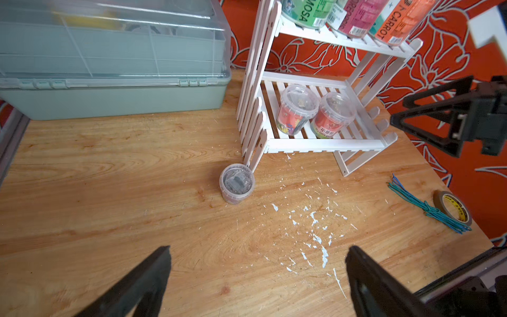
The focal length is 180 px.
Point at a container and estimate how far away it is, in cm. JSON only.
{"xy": [298, 110], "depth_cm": 29.5}
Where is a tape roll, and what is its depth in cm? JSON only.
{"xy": [463, 218], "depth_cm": 52.1}
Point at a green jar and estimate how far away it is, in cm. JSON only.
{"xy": [307, 12], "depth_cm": 24.8}
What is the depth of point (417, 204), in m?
0.508
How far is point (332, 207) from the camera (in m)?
0.442
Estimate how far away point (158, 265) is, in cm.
8.6
